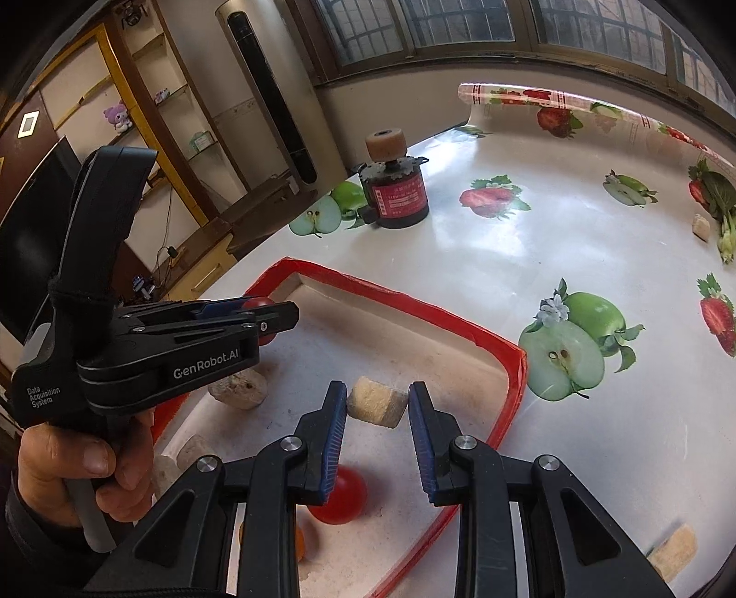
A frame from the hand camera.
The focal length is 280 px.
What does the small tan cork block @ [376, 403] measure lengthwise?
Estimated 2.4 cm.
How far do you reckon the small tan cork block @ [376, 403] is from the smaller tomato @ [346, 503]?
approx 5.2 cm
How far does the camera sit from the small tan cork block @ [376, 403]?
I'd estimate 11.3 cm.
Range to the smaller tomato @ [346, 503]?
Estimated at 11.0 cm.
